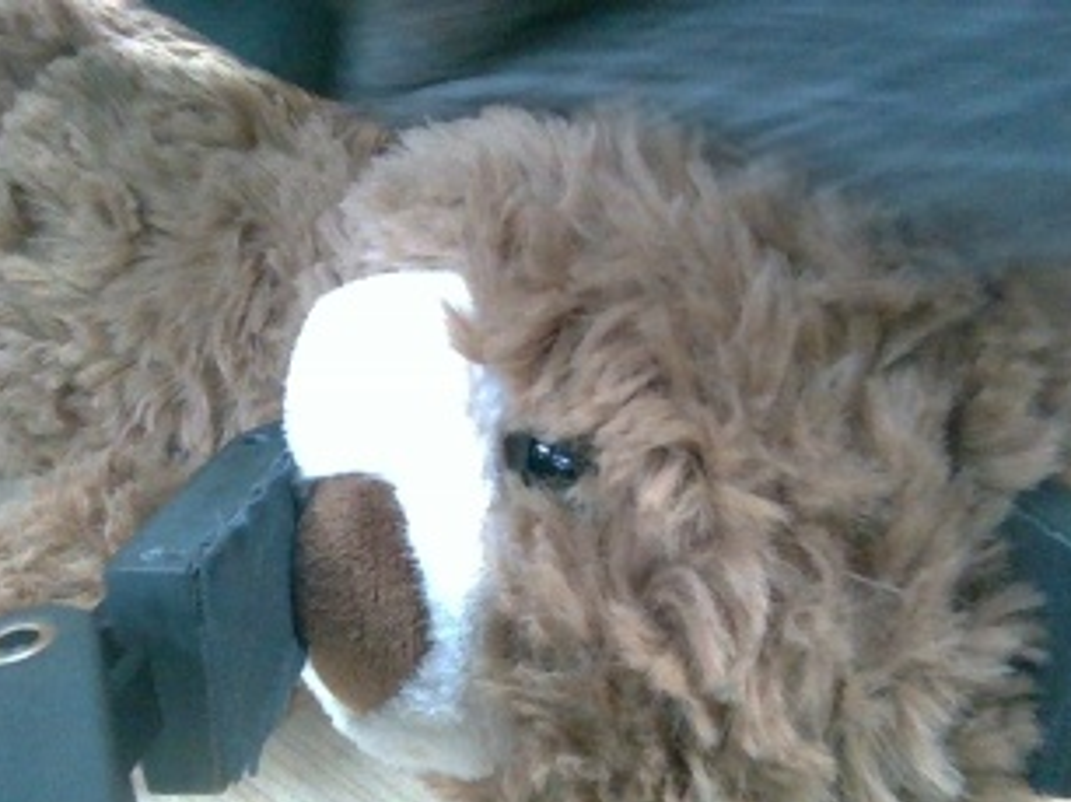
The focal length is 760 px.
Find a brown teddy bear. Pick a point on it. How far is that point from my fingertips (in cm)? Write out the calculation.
Where the fingertips would meet: at (598, 464), depth: about 11.2 cm
Brown teddy bear: at (677, 411), depth: about 7.1 cm
Ahead = object depth - fingertip depth = 7.1 - 11.2 = -4.1 cm
Right of the fingertips: about 0.4 cm
Down from the fingertips: about -0.7 cm
Total distance = sqrt(ahead^2 + right^2 + down^2) = sqrt((-4.1)^2 + 0.4^2 + (-0.7)^2) = 4.2 cm
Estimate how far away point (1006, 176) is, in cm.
7.0
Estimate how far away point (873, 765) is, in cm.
6.8
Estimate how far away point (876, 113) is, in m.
0.071
